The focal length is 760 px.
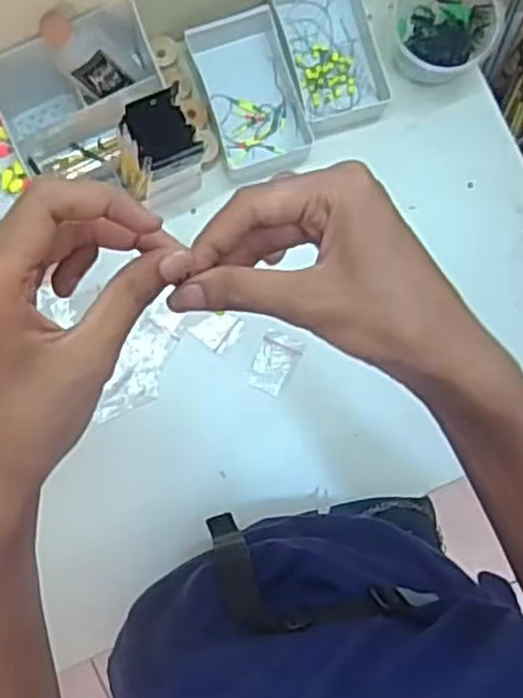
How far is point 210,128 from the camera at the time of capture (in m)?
0.74

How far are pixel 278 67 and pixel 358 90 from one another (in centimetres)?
8.1

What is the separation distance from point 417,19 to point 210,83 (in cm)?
20.8

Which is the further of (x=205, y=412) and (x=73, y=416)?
(x=205, y=412)

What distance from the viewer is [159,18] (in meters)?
0.73

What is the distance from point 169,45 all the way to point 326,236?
0.49 m

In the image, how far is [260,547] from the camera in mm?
526

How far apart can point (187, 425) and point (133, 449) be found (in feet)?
0.18

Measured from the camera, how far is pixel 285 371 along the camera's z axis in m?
0.72

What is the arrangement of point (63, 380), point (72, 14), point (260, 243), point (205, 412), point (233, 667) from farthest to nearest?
point (205, 412) → point (72, 14) → point (233, 667) → point (260, 243) → point (63, 380)

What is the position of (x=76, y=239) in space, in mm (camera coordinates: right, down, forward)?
(-77, -45, 321)

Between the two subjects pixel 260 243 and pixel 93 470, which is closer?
pixel 260 243

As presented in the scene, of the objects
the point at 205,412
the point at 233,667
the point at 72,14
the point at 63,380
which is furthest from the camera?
the point at 205,412

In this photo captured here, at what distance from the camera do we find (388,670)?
384 millimetres

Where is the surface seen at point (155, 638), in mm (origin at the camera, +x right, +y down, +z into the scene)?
(-72, 197, 501)

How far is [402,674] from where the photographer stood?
37.6 cm

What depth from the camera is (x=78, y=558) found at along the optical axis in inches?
27.00

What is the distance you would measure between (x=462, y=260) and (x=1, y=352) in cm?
55.6

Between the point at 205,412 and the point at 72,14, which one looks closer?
the point at 72,14

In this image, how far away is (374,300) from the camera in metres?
0.32

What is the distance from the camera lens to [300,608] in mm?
470

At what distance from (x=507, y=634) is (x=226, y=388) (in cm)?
38.5

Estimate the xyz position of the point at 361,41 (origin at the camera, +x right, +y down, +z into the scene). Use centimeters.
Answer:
(9.5, -29.3, 77.2)
